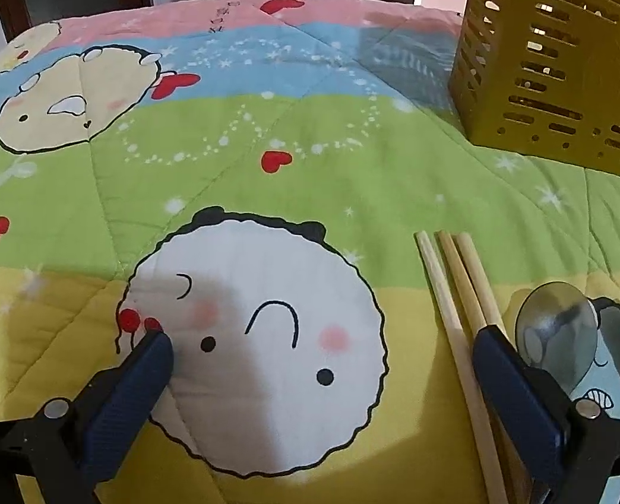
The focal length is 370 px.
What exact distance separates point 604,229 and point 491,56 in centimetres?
10.7

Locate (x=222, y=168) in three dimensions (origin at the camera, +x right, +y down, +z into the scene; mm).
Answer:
(-40, -38, 161)

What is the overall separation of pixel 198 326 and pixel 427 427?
3.18 inches

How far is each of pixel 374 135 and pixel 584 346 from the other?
13.8cm

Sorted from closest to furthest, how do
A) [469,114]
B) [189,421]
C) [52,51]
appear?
[189,421] < [469,114] < [52,51]

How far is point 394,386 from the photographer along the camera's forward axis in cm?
10.8

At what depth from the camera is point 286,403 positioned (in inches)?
4.12

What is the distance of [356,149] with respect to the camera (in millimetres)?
169

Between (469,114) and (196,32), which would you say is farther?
(196,32)

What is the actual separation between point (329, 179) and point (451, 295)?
0.072 m

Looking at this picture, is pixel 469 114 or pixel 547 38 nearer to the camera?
pixel 547 38

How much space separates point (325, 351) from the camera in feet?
0.377

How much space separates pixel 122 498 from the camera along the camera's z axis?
82 mm

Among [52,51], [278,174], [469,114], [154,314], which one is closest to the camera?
[154,314]

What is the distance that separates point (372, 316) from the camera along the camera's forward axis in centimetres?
12.3

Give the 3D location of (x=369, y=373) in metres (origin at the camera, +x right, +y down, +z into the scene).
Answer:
(0.018, 0.038, 0.111)

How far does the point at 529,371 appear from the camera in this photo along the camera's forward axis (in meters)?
0.081

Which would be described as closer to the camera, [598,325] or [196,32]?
[598,325]

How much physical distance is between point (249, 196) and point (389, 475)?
11.8 cm

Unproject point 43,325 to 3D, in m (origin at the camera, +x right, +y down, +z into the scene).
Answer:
(-0.101, 0.029, 0.111)

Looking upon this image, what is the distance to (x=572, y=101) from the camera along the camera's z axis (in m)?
0.147

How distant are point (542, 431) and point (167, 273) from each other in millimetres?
128

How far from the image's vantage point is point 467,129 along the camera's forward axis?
7.20 inches
